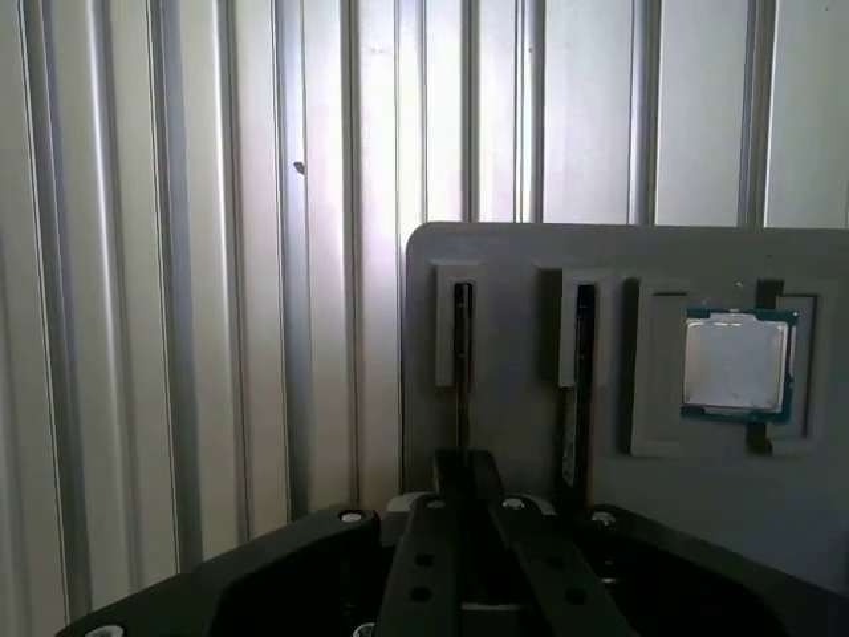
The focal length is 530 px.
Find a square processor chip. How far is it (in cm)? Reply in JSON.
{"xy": [738, 354], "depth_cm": 16.8}
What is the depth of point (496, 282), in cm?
16.9
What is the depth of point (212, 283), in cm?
17.6
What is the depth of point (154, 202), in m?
0.17
